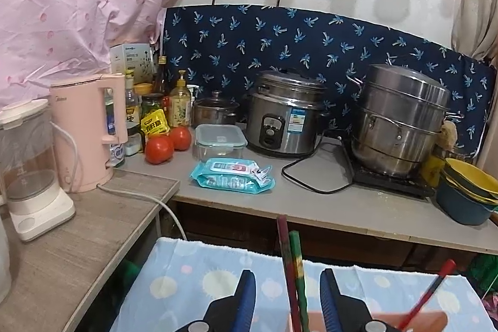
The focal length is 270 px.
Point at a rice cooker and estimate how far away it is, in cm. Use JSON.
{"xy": [285, 117], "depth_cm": 78.9}
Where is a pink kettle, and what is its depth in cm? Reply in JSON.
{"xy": [78, 106], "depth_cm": 39.7}
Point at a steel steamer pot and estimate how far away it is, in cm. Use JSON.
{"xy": [402, 113], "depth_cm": 69.2}
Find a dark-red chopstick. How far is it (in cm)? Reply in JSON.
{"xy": [449, 266], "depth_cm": 23.8}
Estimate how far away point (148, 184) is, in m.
0.557
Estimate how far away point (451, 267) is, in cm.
23.7
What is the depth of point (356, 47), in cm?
90.0
